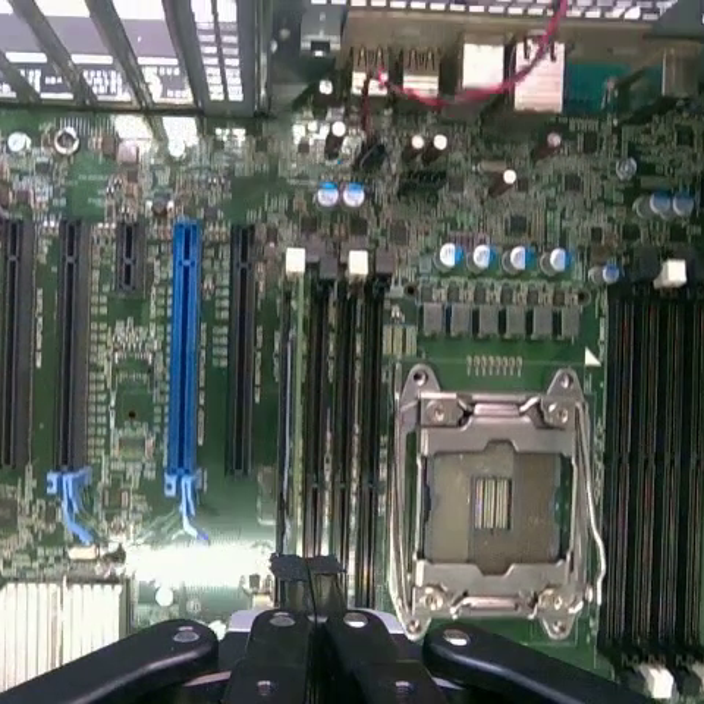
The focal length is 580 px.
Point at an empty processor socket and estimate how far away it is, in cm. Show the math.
Position in the image: (487, 505)
Opposite edges: (494, 617), (499, 394)
Span in the image = √((499 − 494)² + (617 − 394)²) = 223 px
Real span ≈ 8.5 cm
Distance from the camera = focal length × real span ÷ span in the image = 580 × 8.5 ÷ 223 = 22.1 cm
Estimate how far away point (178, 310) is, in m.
0.212
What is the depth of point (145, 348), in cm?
21.7
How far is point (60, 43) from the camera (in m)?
0.172
